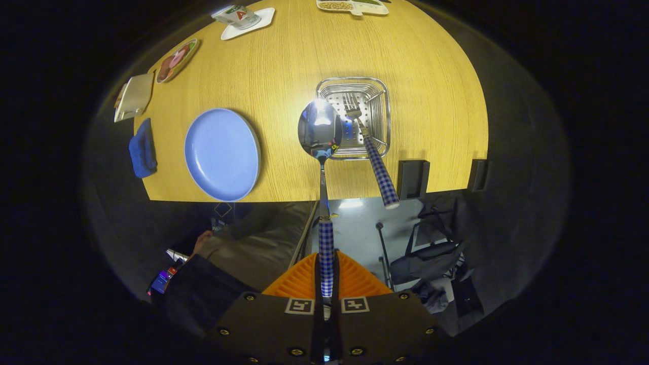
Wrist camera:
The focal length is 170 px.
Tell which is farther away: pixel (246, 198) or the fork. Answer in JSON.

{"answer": "pixel (246, 198)"}

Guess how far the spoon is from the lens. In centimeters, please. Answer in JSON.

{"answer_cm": 14.9}

